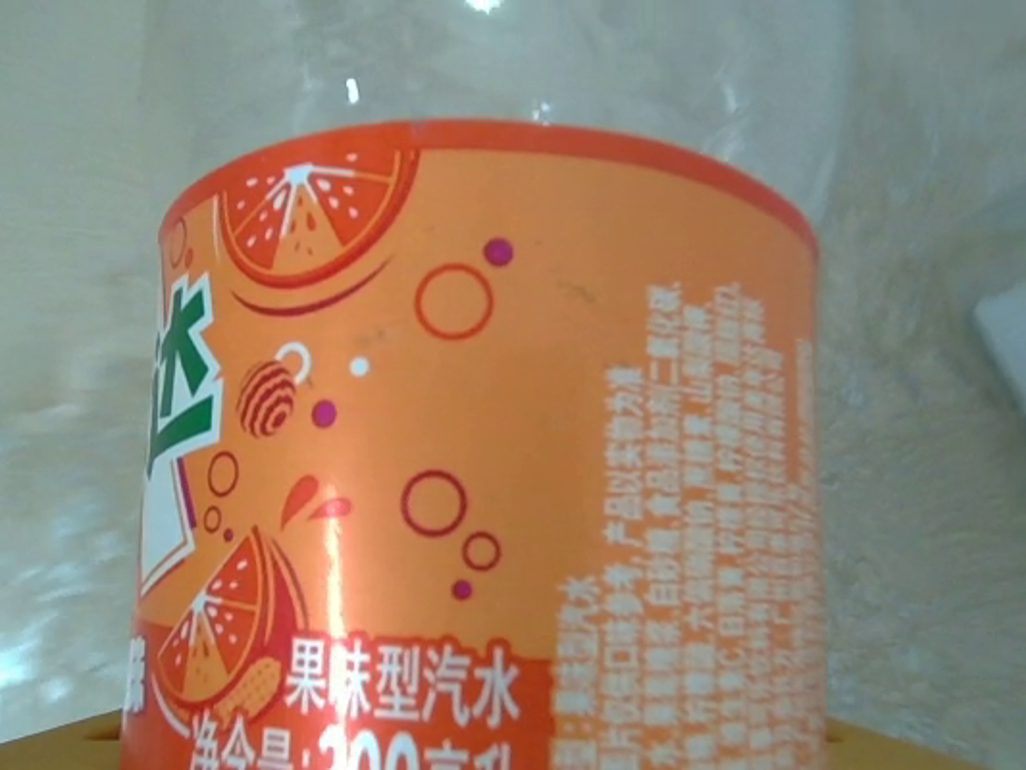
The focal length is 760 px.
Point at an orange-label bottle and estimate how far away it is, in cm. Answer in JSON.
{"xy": [478, 501], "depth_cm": 5.4}
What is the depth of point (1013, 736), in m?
0.169
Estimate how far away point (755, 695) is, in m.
0.058
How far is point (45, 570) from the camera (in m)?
0.164
